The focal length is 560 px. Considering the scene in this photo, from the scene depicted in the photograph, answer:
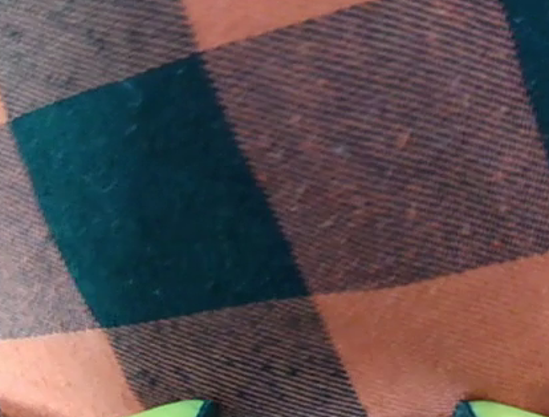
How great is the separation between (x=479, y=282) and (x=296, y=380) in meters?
0.034

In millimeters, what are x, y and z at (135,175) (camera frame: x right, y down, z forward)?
(-21, -5, 83)

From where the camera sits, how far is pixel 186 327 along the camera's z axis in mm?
91

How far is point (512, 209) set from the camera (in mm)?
77

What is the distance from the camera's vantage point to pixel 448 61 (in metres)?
0.070

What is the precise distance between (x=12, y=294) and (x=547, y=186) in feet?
0.312

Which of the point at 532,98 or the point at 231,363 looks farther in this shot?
the point at 231,363

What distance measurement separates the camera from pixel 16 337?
0.102 m

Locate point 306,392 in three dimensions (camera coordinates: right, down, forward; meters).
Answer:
(0.005, 0.031, 0.091)

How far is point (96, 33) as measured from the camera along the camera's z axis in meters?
0.077

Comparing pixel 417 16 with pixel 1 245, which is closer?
pixel 417 16

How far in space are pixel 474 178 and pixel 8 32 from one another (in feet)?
0.248

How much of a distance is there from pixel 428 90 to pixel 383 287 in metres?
0.030

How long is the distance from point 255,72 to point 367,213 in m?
0.025

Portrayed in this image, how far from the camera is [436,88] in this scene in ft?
0.236

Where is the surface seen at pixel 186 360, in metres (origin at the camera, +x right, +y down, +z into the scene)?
(-0.016, 0.026, 0.094)

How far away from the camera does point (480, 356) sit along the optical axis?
8.4 centimetres

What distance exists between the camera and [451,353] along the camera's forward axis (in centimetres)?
8.5

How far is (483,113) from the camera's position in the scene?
0.072 m

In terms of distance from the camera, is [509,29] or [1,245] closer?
[509,29]
